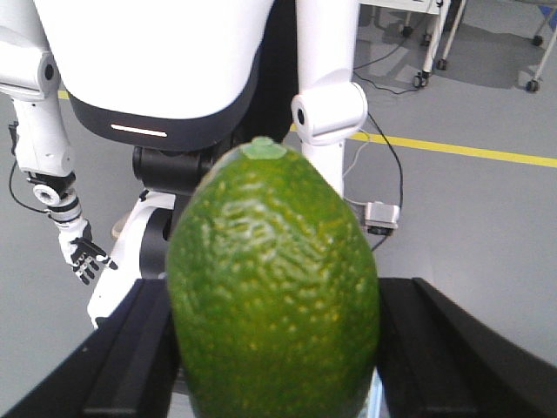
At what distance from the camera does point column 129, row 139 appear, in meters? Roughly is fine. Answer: The distance from the camera to point column 129, row 139 is 0.60 meters.
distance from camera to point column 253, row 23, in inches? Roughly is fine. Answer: From the lens, point column 253, row 23 is about 21 inches away.
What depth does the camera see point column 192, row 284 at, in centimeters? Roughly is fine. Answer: Point column 192, row 284 has a depth from the camera of 9 centimeters.
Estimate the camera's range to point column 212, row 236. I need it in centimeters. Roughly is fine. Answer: The z-distance from the camera to point column 212, row 236 is 9 centimeters.
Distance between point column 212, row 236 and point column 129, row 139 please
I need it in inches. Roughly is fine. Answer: The real-world distance between point column 212, row 236 and point column 129, row 139 is approximately 22 inches.
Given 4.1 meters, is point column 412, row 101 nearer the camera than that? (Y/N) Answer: Y.
